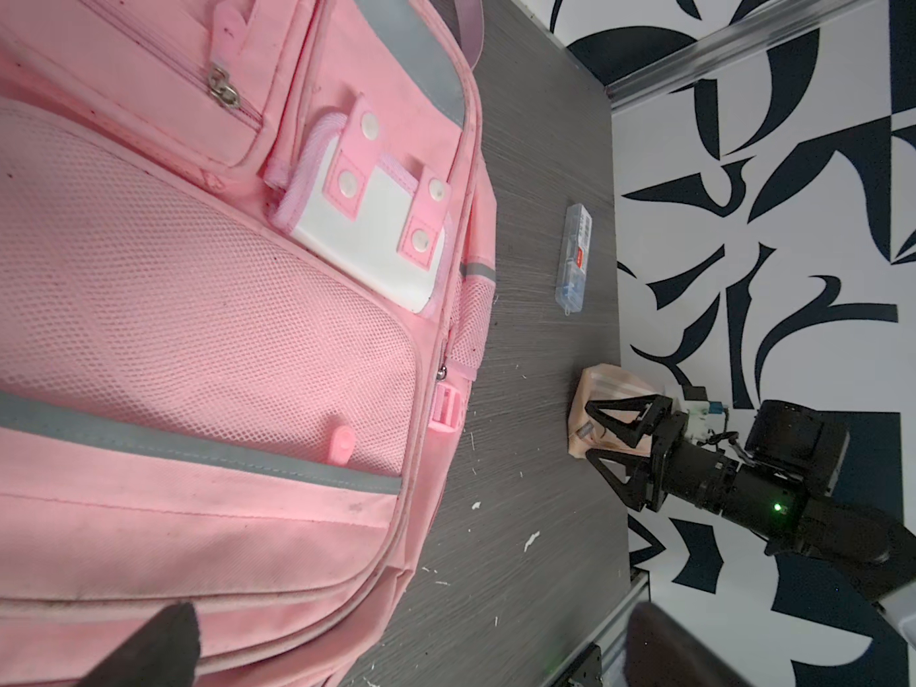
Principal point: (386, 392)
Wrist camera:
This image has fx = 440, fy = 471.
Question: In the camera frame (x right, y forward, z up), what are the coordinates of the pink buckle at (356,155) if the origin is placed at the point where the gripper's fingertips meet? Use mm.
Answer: (-25, 141, 162)

